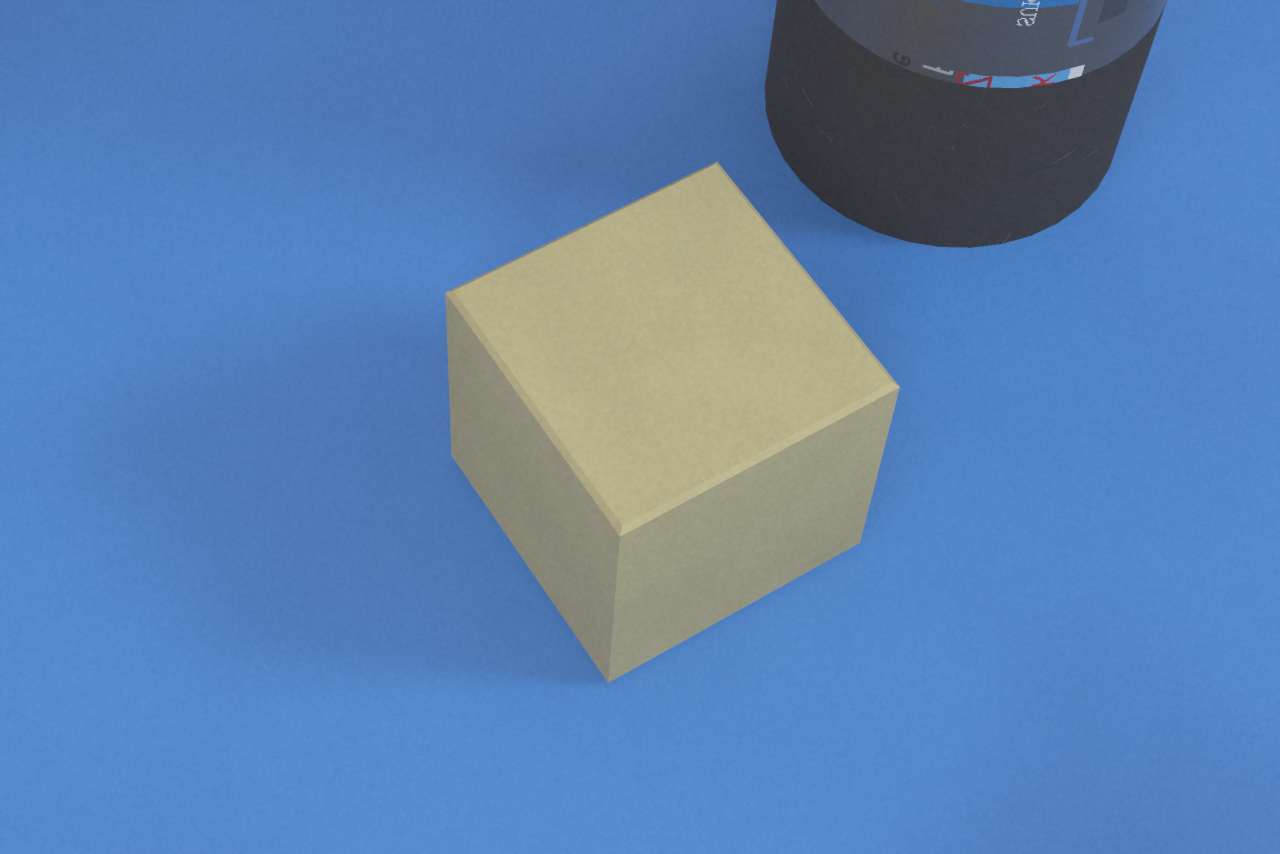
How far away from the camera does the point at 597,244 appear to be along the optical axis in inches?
12.95

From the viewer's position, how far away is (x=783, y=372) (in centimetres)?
31.9

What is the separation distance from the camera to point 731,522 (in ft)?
1.06

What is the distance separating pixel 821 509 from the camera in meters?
0.34

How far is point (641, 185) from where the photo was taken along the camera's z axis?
39.1cm

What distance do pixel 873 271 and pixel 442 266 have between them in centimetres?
6.9

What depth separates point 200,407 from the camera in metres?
0.36

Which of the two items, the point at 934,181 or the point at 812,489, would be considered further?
the point at 934,181

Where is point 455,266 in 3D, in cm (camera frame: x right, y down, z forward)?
(-2.9, -2.6, 38.0)

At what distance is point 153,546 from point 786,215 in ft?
0.38

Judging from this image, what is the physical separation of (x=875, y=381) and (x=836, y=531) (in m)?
0.04

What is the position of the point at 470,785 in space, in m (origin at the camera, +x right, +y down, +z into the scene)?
(-0.024, 0.050, 0.334)

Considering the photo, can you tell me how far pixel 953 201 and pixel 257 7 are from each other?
0.12 metres

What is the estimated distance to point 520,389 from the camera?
0.32m

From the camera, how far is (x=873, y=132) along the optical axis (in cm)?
36.9

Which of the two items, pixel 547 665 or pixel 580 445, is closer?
pixel 580 445

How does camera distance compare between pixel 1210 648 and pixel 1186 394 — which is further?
pixel 1186 394
